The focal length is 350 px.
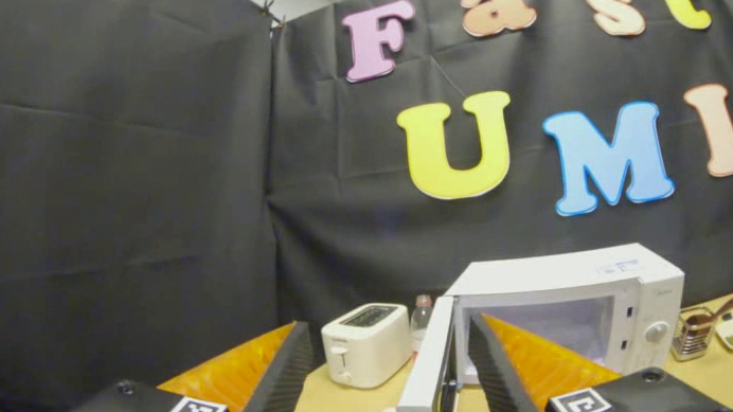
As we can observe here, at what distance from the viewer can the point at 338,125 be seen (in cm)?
114.4

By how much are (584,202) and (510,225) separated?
0.748 ft

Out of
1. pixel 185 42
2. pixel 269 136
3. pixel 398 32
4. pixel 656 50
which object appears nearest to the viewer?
pixel 656 50

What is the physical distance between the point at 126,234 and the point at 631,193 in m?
1.36

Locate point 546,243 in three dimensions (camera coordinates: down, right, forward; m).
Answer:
(0.130, 0.497, 0.849)

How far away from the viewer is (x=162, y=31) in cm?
83.4

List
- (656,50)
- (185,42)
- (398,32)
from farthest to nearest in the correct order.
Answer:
1. (398,32)
2. (185,42)
3. (656,50)

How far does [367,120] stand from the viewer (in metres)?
1.10

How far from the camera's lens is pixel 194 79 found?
3.128 feet

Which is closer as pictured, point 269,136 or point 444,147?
point 444,147

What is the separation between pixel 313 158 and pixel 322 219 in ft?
0.80

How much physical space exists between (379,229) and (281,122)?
0.60 meters

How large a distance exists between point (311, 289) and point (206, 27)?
115.8 cm

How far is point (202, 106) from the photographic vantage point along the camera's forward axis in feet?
3.22

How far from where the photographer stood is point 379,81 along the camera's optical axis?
109.9 centimetres

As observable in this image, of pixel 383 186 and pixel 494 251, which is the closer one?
pixel 494 251

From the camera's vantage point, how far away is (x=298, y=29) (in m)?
1.30

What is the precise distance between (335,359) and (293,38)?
1388 mm

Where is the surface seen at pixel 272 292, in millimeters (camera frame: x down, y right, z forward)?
(347, -325, 1114)

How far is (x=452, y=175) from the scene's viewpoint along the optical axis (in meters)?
0.95

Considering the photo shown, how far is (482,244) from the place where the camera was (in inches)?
36.33

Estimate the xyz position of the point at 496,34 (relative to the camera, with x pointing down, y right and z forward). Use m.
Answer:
(-0.637, 0.429, 0.925)
